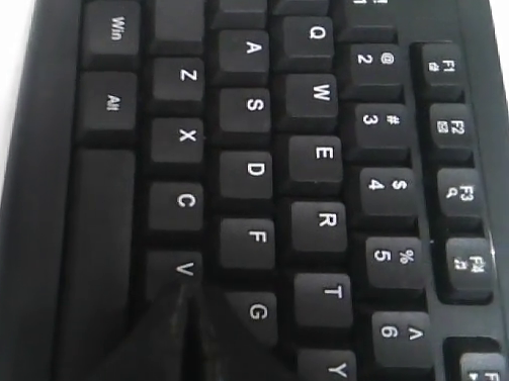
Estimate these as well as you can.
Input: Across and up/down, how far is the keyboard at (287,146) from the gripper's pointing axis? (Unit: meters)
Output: 0.028 right, 0.041 up
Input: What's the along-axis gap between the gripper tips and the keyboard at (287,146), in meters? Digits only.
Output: 0.035
